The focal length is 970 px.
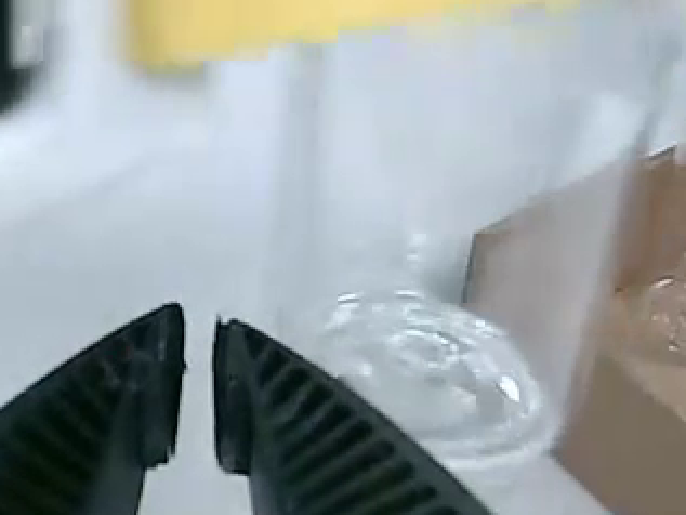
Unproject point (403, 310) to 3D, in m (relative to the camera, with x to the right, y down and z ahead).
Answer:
(0.022, 0.019, 0.352)

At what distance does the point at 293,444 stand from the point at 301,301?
249 millimetres

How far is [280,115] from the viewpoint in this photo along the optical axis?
46.1cm

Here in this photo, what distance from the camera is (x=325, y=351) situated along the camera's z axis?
33.5cm

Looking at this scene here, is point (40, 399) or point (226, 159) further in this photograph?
point (226, 159)

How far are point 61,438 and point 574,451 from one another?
192mm

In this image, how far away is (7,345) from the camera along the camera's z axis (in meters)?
0.333

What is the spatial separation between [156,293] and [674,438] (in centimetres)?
19.1

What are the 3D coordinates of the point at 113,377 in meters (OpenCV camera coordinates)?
(-0.028, 0.015, 0.116)

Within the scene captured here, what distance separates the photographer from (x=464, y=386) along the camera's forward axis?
31.8 centimetres

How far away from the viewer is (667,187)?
0.977 feet

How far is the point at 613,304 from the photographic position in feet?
1.067

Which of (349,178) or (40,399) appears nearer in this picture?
(40,399)

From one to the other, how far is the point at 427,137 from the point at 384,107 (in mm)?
33

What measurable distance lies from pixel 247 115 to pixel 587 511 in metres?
0.254

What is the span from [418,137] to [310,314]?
0.432 feet

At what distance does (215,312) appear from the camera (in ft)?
1.146

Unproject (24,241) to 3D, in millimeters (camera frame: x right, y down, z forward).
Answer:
(-127, -6, 381)

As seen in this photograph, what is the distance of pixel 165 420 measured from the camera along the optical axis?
0.125m

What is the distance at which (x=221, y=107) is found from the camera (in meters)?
0.467
